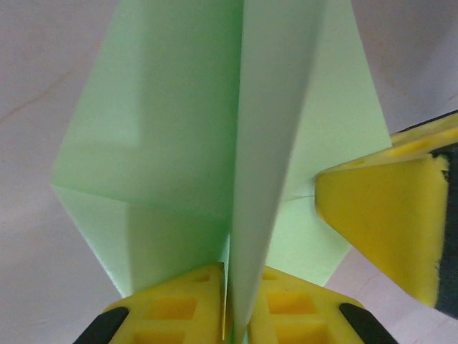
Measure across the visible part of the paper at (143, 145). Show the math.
Physical span ≈ 5.0 cm
Edge pixels: (63, 141), (234, 150)
Span in the image = √((234 − 63)² + (150 − 141)²) = 171 px
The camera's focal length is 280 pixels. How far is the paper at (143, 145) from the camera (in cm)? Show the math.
Depth = focal length × physical span ÷ span in the image = 280 × 5.0 ÷ 171 = 8.2 cm
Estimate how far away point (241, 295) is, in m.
0.068
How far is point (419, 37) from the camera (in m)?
0.112
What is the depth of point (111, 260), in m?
0.088
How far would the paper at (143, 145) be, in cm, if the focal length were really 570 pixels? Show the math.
Depth = focal length × physical span ÷ span in the image = 570 × 5.0 ÷ 171 = 16.7 cm
